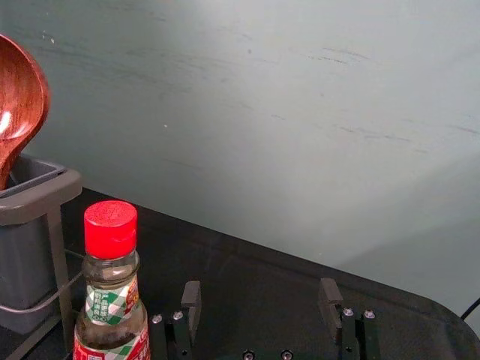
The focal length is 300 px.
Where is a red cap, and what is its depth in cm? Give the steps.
Pixel: (110, 220)
Edge pixels: (110, 201), (110, 259)
Size in pixels = 259 − 201 = 58 px
Real size ≈ 3.4 cm
Distance from the camera = focal length × real size ÷ size in pixels = 300 × 3.4 ÷ 58 = 17.6 cm
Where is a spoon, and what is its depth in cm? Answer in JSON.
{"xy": [24, 86], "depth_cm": 19.8}
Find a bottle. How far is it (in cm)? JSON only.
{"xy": [112, 325], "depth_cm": 19.2}
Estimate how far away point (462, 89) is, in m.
0.55
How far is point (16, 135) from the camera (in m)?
0.20
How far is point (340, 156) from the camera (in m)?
0.66
